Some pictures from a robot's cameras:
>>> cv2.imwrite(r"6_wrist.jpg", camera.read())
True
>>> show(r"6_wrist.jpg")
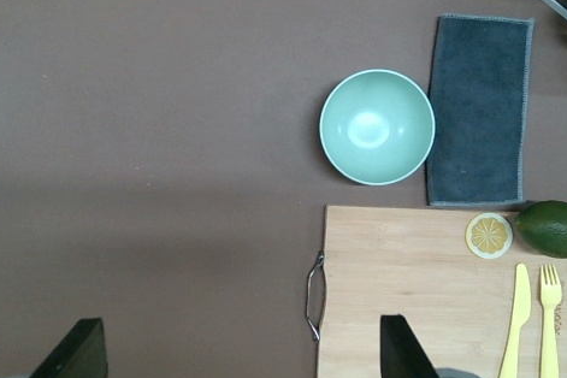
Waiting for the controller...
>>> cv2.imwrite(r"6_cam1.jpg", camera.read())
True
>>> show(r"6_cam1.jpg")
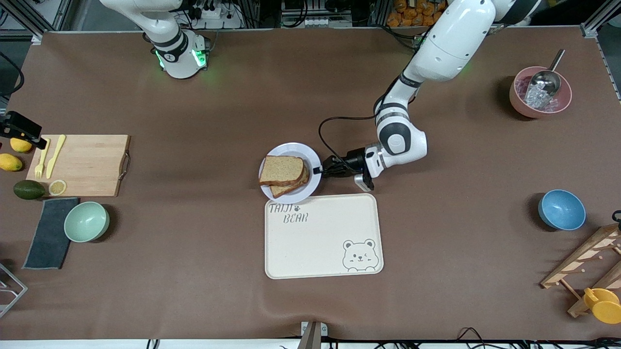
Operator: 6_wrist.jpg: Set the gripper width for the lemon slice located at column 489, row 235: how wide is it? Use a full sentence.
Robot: The width across the lemon slice located at column 489, row 235 works out to 2 in.
